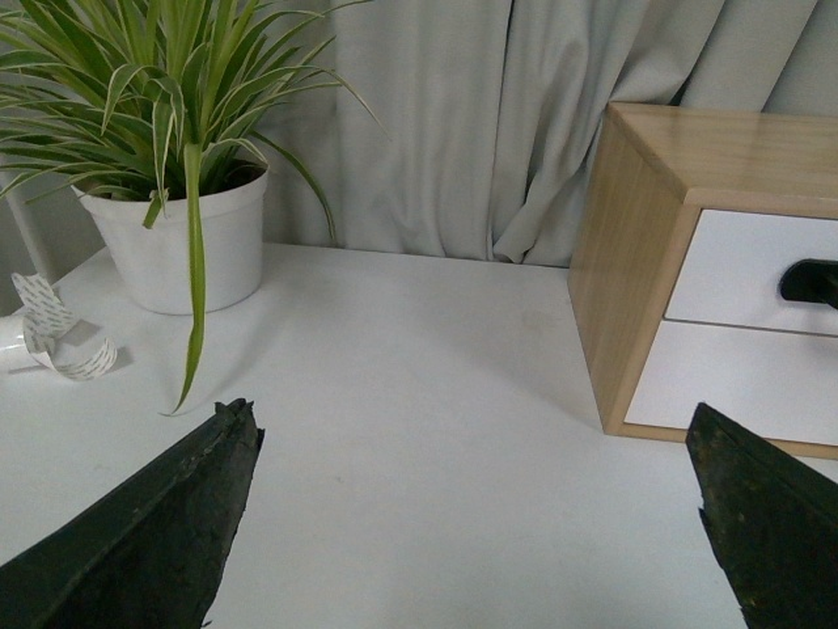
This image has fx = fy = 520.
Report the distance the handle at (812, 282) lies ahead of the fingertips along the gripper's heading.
20.8 centimetres
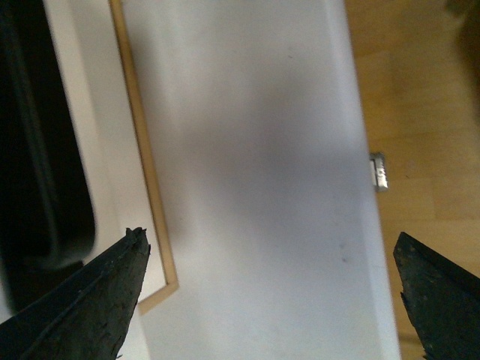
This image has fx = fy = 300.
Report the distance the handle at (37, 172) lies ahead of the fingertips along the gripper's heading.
0.6 centimetres
